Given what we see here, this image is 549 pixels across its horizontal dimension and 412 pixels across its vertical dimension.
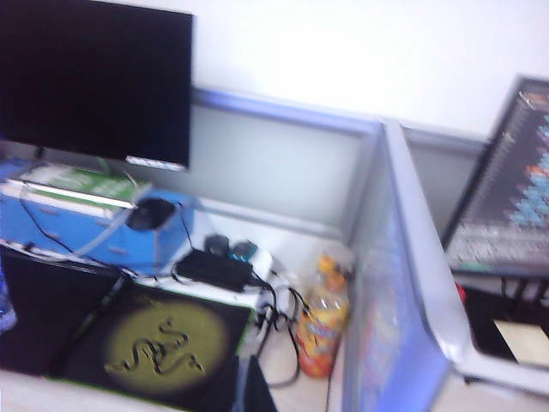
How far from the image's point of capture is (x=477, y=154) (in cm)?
79.9

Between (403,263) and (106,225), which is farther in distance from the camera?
(106,225)

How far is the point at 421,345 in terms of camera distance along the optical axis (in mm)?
273

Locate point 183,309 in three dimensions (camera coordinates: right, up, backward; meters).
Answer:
(-0.191, -0.207, -0.775)

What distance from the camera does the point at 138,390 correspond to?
611mm

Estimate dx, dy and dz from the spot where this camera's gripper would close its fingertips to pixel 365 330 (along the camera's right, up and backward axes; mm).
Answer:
(122, -127, -415)

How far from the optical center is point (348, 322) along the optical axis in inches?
26.91

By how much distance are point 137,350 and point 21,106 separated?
0.578 metres

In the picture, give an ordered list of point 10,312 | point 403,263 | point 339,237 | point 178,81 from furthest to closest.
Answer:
1. point 339,237
2. point 178,81
3. point 10,312
4. point 403,263

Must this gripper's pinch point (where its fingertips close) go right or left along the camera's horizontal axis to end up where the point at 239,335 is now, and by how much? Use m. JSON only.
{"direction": "left", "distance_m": 0.066}

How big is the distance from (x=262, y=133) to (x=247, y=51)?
17.4 cm

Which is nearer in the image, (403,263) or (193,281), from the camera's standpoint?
(403,263)

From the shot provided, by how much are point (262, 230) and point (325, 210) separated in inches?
6.63

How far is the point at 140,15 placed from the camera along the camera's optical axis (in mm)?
720

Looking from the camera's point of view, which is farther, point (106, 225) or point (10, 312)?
point (106, 225)

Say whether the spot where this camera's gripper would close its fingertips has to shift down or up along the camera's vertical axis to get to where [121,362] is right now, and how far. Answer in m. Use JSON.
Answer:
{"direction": "down", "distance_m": 0.225}

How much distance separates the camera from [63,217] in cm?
83.2

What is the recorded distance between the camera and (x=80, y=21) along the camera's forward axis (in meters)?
0.739

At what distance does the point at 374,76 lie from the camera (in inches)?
30.76

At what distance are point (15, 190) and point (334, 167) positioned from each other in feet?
2.282

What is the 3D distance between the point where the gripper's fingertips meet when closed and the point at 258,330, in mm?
754

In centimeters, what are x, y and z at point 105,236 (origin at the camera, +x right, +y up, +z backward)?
(-37.0, -6.7, -83.1)

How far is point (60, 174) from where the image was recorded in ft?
3.047

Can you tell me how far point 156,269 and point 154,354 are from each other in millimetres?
214

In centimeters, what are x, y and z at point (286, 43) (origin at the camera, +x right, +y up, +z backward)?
(1.3, 32.3, -78.3)

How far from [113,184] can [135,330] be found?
369 mm

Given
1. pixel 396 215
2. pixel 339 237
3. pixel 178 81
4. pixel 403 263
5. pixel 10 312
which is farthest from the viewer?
pixel 339 237
